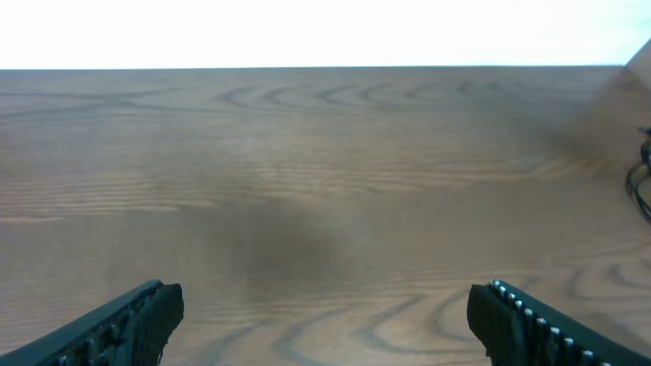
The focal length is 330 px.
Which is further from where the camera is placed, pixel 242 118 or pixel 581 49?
pixel 581 49

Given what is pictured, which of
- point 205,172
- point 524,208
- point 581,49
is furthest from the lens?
point 581,49

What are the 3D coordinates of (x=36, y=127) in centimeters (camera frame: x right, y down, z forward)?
(-50.3, -9.6, 56.3)

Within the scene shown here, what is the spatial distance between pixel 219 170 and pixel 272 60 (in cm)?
30.0

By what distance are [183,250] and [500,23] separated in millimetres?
804

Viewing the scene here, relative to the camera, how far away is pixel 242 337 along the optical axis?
0.418m

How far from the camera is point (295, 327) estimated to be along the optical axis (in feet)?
1.418

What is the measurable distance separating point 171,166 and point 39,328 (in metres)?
0.272

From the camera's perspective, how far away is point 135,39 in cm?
63.0

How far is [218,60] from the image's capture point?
69.7 cm

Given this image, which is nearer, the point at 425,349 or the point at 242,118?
the point at 425,349

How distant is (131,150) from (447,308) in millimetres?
563

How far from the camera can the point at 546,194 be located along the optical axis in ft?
2.018

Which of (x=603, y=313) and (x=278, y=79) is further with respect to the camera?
(x=278, y=79)

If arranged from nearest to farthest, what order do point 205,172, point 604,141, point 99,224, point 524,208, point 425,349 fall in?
1. point 425,349
2. point 99,224
3. point 205,172
4. point 524,208
5. point 604,141

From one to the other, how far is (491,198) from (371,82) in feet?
1.159

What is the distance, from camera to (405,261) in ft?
1.653

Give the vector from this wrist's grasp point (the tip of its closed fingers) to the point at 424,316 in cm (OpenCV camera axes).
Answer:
(13.6, 15.3, 36.5)

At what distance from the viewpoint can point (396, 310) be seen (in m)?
0.460

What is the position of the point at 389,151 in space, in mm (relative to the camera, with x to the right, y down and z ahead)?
(116, -60, 628)

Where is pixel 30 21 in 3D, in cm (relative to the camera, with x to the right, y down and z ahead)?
(-52.3, -28.4, 57.5)

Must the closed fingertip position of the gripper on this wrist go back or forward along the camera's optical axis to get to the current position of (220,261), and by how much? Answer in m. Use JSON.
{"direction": "forward", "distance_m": 0.374}

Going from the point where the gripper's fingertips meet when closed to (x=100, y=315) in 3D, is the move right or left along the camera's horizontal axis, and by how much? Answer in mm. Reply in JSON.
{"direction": "left", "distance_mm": 47}

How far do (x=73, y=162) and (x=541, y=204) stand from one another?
0.811m

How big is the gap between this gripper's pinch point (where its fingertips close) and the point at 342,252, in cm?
41.2

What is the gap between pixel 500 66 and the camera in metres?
0.843

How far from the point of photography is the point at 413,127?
675 millimetres
